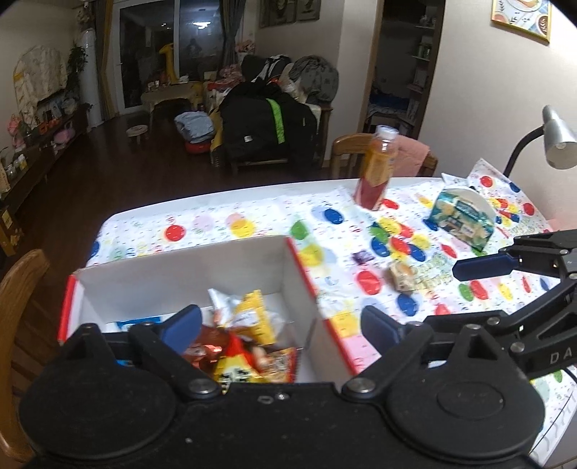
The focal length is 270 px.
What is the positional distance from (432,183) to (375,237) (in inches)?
15.78

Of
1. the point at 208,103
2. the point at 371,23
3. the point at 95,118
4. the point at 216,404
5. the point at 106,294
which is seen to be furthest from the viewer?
the point at 95,118

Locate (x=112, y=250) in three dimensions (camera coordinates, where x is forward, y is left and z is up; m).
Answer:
(0.429, 0.318, -0.008)

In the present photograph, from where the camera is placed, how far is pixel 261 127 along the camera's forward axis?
177.3 centimetres

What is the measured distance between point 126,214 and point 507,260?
2.066ft

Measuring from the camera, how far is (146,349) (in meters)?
0.070

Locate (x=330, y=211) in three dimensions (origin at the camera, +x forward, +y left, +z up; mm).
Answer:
(560, -98, 71)

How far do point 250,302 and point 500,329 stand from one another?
0.773 ft

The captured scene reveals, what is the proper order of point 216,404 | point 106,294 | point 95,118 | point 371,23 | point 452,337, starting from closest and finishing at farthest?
1. point 216,404
2. point 452,337
3. point 106,294
4. point 371,23
5. point 95,118

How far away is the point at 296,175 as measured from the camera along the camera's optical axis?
2060mm

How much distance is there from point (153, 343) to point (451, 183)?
3.053 ft

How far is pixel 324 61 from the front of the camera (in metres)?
1.783

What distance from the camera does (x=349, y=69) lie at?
1.797 metres

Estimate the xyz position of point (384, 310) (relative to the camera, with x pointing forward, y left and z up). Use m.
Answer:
(0.383, -0.153, -0.099)

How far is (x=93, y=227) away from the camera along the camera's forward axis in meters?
1.540

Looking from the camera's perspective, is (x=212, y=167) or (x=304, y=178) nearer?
(x=304, y=178)

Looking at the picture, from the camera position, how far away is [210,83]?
3.111 metres

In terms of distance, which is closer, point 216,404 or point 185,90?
point 216,404

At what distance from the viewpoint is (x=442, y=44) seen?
0.853 m

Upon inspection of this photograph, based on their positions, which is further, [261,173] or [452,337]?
[261,173]

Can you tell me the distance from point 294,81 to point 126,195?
164.5cm

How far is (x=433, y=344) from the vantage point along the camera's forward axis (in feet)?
0.253

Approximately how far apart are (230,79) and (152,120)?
1.357 metres
